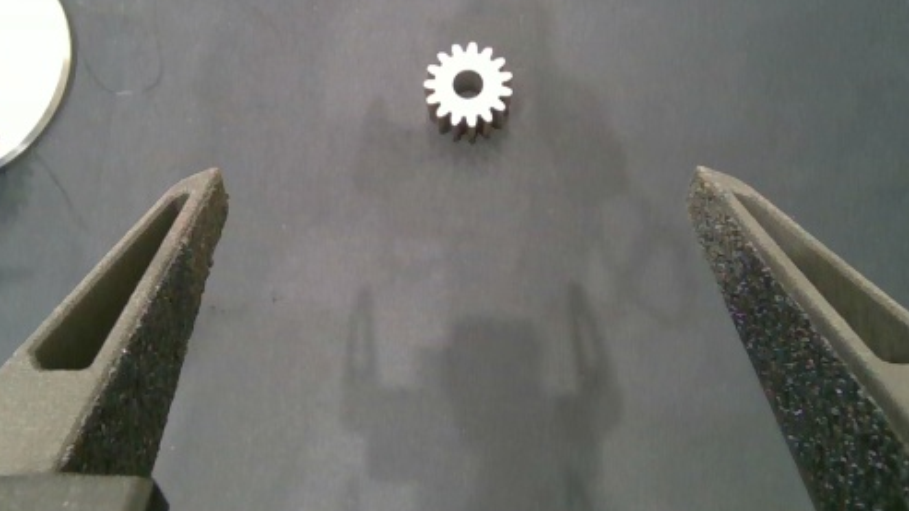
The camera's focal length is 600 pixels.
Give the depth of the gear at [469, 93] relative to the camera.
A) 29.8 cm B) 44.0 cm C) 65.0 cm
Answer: A) 29.8 cm
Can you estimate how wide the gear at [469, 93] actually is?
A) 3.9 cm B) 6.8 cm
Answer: A) 3.9 cm
